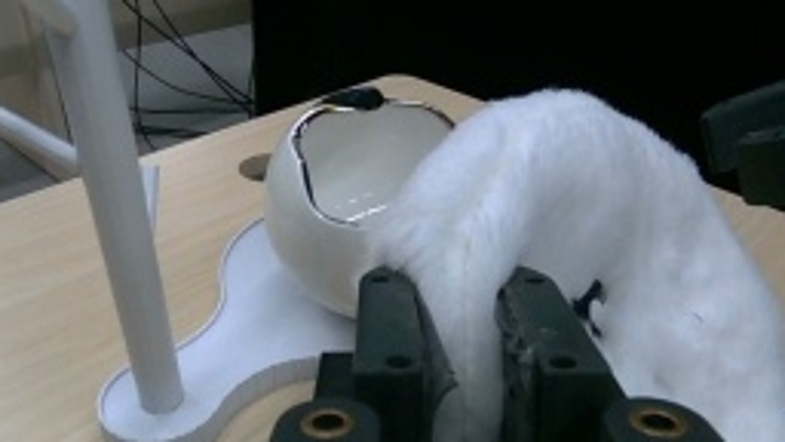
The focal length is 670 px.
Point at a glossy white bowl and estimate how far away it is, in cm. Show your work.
Pixel: (351, 151)
Edge pixels: (292, 275), (384, 98)
Apparent size = √((384 − 292)² + (275 − 98)²) = 199 px
Real size ≈ 10.3 cm
Distance from the camera = focal length × real size / apparent size = 670 × 10.3 / 199 = 34.7 cm
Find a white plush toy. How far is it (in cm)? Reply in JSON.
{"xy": [553, 191], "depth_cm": 14.1}
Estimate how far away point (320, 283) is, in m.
0.327
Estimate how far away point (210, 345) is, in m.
0.341
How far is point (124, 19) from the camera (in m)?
1.595
